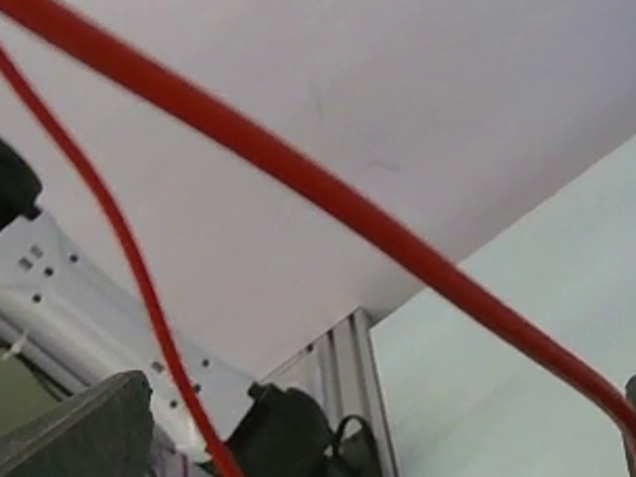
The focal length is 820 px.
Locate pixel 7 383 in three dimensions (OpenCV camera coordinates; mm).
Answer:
(-313, 148, 847)

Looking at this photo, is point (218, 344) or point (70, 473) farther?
point (218, 344)

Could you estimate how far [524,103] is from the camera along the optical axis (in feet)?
2.647

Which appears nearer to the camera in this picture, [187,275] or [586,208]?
[586,208]

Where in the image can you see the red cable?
(344, 214)

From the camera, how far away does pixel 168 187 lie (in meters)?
0.835

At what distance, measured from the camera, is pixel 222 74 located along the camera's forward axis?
78.9 centimetres

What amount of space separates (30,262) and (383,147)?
15.81 inches

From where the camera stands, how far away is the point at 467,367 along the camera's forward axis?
27.02 inches

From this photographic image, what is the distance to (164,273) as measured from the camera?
87.6 centimetres

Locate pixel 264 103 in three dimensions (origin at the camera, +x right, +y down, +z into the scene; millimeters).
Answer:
(-49, -128, 802)

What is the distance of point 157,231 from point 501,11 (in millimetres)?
402

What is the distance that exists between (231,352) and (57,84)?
331 mm

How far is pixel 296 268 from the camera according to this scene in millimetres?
877

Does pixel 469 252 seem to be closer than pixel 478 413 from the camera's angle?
No

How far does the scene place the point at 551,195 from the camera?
844 millimetres

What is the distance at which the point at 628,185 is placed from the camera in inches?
28.39

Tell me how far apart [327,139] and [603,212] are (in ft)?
0.903
